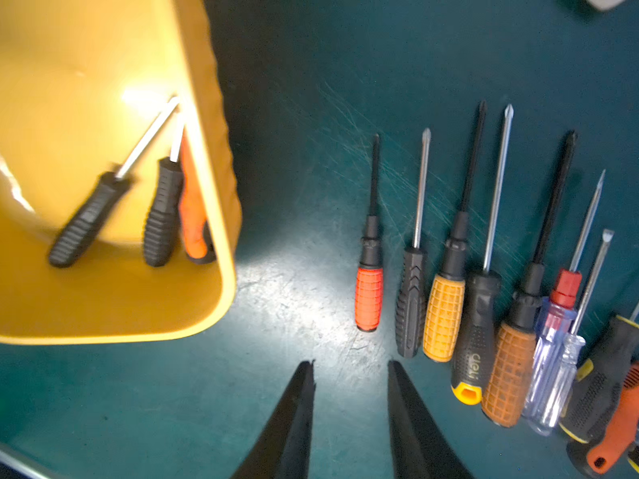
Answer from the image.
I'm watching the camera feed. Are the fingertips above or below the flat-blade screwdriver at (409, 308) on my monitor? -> Below.
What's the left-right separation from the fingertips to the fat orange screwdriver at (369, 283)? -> 17 millimetres right.
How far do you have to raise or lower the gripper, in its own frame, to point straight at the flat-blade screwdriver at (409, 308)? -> 36 millimetres down.
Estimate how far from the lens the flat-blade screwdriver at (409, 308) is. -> 185 millimetres.
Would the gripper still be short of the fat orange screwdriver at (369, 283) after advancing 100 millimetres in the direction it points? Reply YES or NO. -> NO.
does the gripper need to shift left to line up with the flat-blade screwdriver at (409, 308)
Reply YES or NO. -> NO.
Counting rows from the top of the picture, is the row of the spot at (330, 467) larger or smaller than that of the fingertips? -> Larger.
